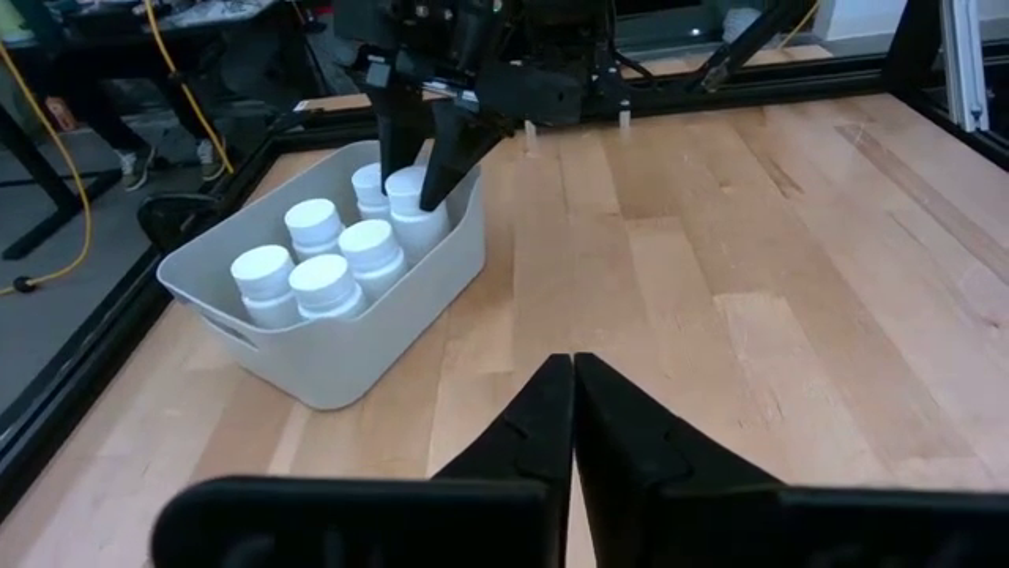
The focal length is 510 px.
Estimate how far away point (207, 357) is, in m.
0.364
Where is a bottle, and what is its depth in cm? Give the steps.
Position in the image: (323, 284)
Endpoints: (299, 305), (352, 278)
Apparent span = sqrt((352 - 299)**2 + (305 - 278)**2) = 59 px
Physical span ~ 3.4 cm
Distance from the camera = focal length * physical span / apparent span = 510 * 3.4 / 59 = 29.4 cm
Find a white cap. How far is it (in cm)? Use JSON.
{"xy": [264, 265], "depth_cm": 31.9}
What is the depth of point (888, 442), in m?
0.262
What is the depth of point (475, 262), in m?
0.394
